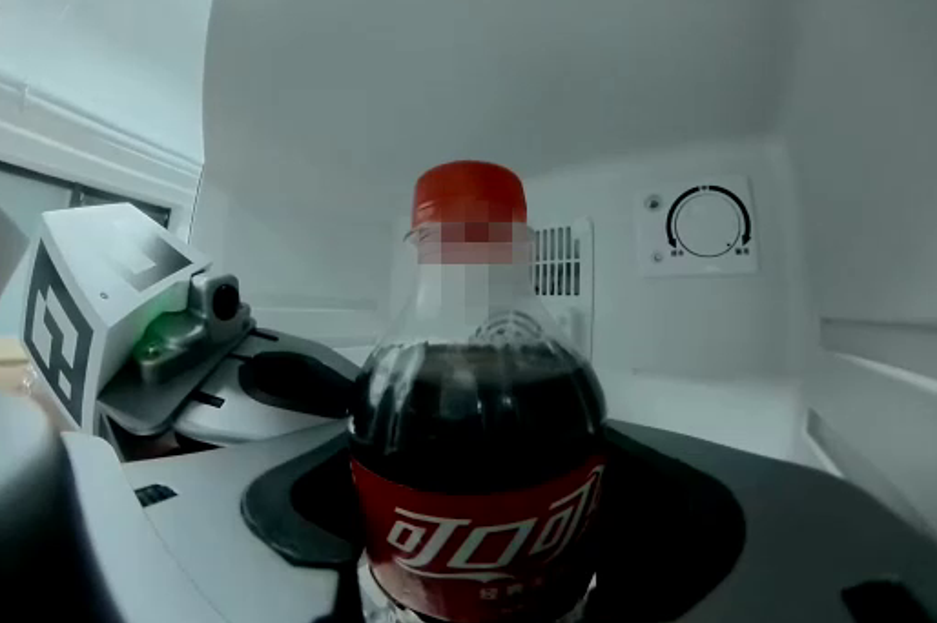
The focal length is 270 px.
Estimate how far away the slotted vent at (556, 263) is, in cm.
18.1
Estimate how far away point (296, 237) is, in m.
0.23
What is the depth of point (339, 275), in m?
0.26
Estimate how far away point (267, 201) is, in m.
0.20
